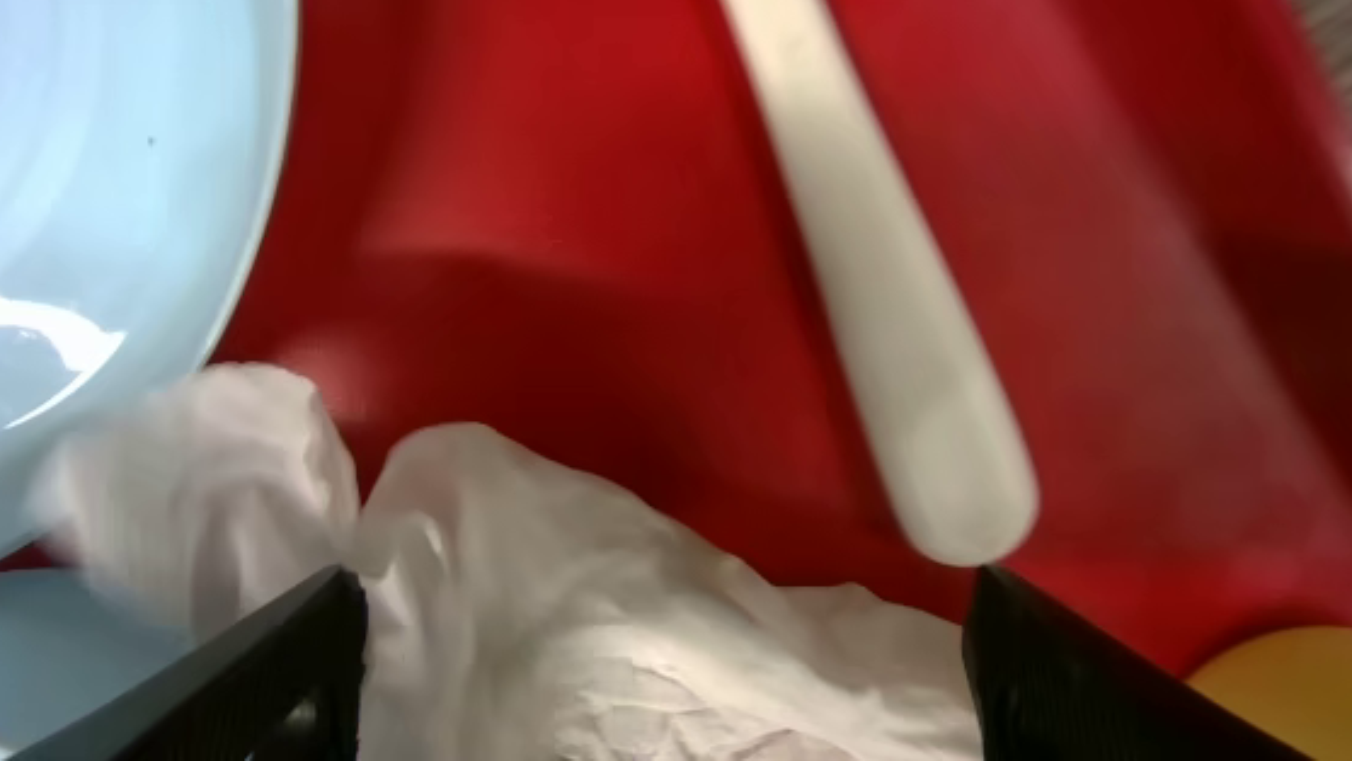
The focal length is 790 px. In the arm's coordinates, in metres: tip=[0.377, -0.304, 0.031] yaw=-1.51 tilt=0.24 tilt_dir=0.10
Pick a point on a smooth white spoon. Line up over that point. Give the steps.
Smooth white spoon: at (943, 432)
Spot straight below the gripper: (668, 492)
Offset right in the picture ≈ 0.041 m
Offset up in the picture ≈ 0.013 m
Picture right, in the arm's axes = (cos(yaw), sin(yaw)) = (cos(-1.51), sin(-1.51)) = (0.061, -0.998)
Picture up, in the arm's axes = (-sin(yaw), cos(yaw)) = (0.998, 0.061)
Move = offset right · picture right + offset up · picture up = 0.041 · (0.061, -0.998) + 0.013 · (0.998, 0.061) = (0.015, -0.040) m
Target = tip + move = (0.377, -0.304) + (0.015, -0.040) = (0.392, -0.344) m
Length of the move = √(0.015² + (-0.040)²) = 0.043 m
Already lined up (within 0.02 m)? 0.043 ≥ 0.02, so no
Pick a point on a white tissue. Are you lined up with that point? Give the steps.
White tissue: at (582, 638)
Spot straight below the gripper: (668, 492)
Offset right in the picture ≈ -0.013 m
Offset up in the picture ≈ -0.017 m
Picture right, in the arm's axes = (cos(yaw), sin(yaw)) = (cos(-1.51), sin(-1.51)) = (0.061, -0.998)
Picture up, in the arm's axes = (-sin(yaw), cos(yaw)) = (0.998, 0.061)
Move = offset right · picture right + offset up · picture up = -0.013 · (0.061, -0.998) + (-0.017) · (0.998, 0.061) = (-0.018, 0.012) m
Target = tip + move = (0.377, -0.304) + (-0.018, 0.012) = (0.359, -0.292) m
Length of the move = √((-0.018)² + 0.012²) = 0.022 m
Lined up (within 0.02 m)? 0.022 ≥ 0.02, so no
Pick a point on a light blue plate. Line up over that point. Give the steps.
Light blue plate: at (98, 1)
Spot straight below the gripper: (668, 492)
Offset right in the picture ≈ -0.080 m
Offset up in the picture ≈ 0.073 m
Picture right, in the arm's axes = (cos(yaw), sin(yaw)) = (cos(-1.51), sin(-1.51)) = (0.061, -0.998)
Picture up, in the arm's axes = (-sin(yaw), cos(yaw)) = (0.998, 0.061)
Move = offset right · picture right + offset up · picture up = -0.080 · (0.061, -0.998) + 0.073 · (0.998, 0.061) = (0.068, 0.084) m
Target = tip + move = (0.377, -0.304) + (0.068, 0.084) = (0.445, -0.220) m
Length of the move = √(0.068² + 0.084²) = 0.108 m
Already lined up (within 0.02 m)? 0.108 ≥ 0.02, so no
